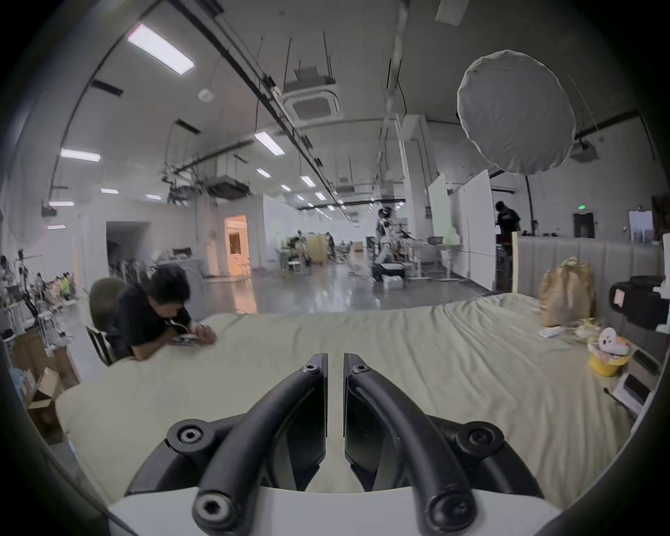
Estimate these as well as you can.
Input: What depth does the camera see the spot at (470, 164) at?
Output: approximately 18.3 feet
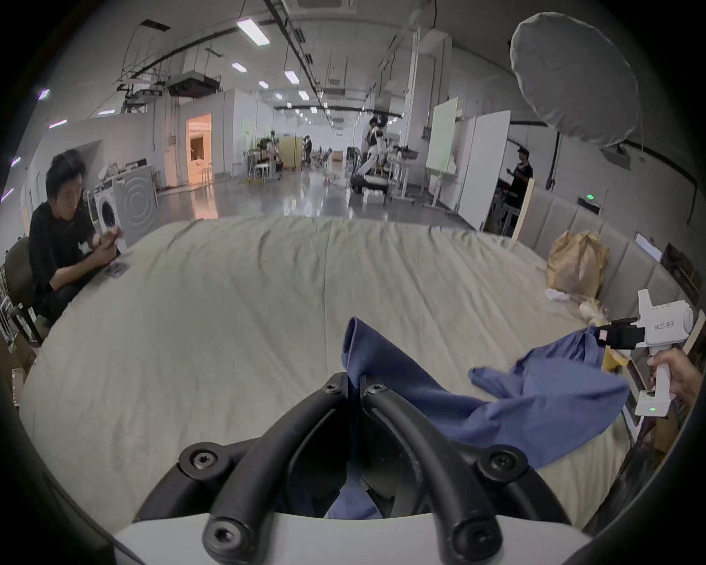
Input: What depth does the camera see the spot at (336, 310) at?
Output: approximately 1.3 feet
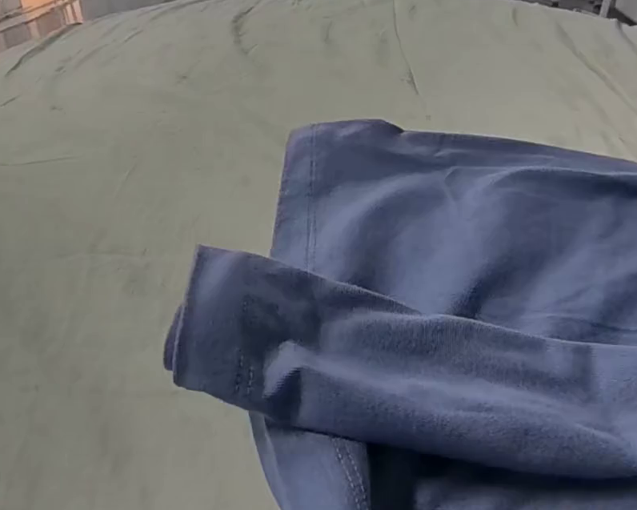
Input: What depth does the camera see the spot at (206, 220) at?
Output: approximately 0.8 feet
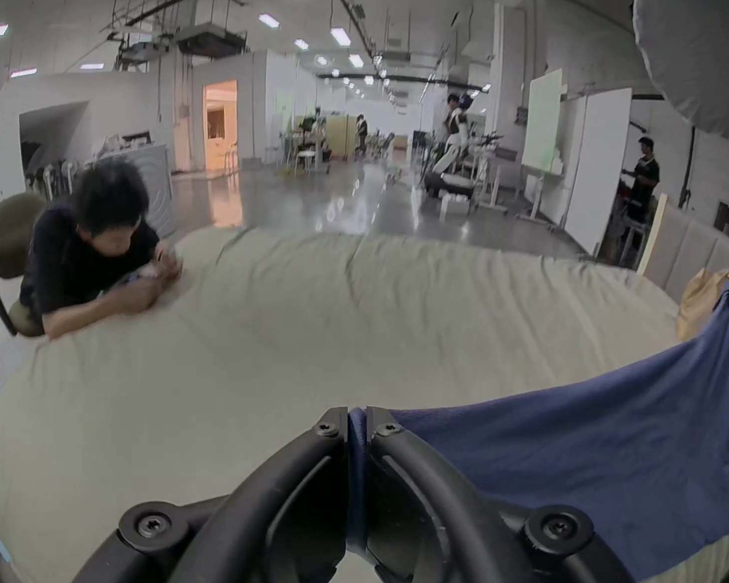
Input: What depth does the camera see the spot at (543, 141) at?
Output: approximately 9.9 feet
